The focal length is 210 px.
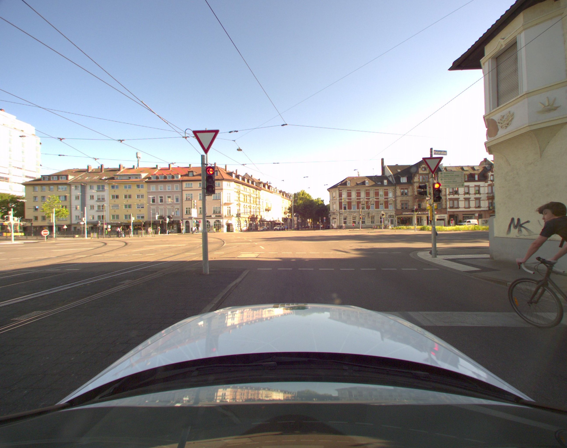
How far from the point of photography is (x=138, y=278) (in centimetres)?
594

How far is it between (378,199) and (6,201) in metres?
111

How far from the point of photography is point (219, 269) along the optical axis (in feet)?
22.7

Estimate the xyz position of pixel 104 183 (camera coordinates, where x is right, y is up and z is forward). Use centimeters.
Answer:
(-4985, 1060, 5793)

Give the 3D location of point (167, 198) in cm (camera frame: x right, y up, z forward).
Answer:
(-3322, 648, 5860)

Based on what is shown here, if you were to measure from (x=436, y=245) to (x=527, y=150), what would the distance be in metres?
7.97

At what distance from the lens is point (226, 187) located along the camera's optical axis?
192ft

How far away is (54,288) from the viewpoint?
5.09 meters

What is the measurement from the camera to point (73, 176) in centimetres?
6099

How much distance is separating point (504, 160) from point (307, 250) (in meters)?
8.46

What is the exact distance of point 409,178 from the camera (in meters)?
57.9

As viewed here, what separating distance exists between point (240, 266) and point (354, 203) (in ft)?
178

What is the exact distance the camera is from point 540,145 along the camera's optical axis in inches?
239

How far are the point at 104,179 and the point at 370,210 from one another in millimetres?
73933

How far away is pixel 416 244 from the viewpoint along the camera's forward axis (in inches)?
551

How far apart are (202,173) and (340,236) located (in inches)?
718

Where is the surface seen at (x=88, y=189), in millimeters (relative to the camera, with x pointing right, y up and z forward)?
(-54974, 8941, 58693)

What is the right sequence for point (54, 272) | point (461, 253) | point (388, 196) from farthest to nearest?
point (388, 196)
point (461, 253)
point (54, 272)

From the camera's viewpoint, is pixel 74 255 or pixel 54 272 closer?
pixel 54 272

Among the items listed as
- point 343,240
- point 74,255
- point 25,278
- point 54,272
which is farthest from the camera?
point 343,240

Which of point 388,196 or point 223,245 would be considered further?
point 388,196

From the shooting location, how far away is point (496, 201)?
7.49m

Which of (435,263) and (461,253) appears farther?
(461,253)
